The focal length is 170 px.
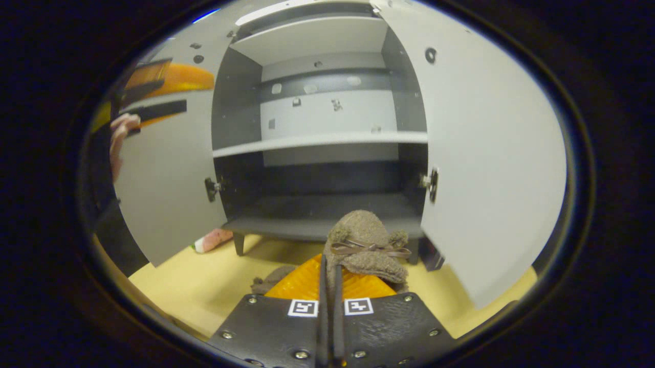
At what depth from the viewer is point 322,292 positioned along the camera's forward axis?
83 millimetres

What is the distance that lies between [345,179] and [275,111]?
397mm

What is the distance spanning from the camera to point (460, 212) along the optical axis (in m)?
0.163

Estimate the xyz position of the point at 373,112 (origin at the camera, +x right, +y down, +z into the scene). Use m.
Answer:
(0.155, -0.294, 0.496)

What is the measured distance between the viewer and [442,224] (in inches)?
8.14

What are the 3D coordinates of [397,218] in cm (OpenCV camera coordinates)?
(15.6, 7.8, 34.2)

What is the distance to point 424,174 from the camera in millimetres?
286

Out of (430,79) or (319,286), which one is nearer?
(319,286)

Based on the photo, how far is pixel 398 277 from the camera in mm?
108

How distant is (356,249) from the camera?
131mm

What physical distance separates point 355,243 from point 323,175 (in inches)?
17.62

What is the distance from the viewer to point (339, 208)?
43.3cm

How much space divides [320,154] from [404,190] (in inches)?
12.21

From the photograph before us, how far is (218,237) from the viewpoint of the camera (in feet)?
1.362

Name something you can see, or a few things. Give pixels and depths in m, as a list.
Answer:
- fuzzy brown slipper (366, 245): 0.136 m
- yellow floor (204, 276): 0.279 m
- shoe cabinet (317, 138): 0.285 m

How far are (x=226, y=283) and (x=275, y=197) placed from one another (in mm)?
364

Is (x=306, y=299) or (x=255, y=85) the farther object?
(x=255, y=85)

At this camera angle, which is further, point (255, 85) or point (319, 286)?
point (255, 85)
